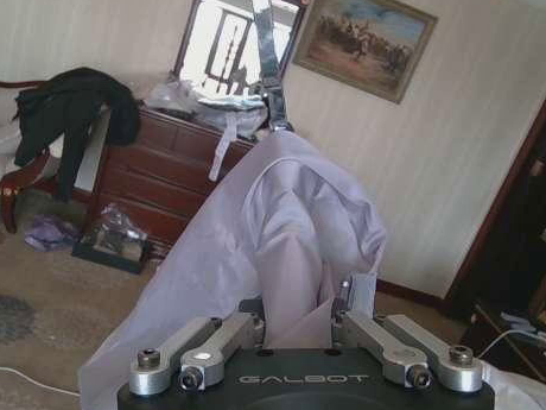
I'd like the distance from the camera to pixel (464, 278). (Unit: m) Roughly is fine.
3.6
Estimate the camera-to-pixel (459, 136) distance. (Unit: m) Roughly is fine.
3.4
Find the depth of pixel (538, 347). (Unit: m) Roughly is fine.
2.1
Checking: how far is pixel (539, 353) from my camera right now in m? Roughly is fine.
2.1
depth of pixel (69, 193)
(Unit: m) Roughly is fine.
2.6
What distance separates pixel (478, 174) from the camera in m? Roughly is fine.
3.5
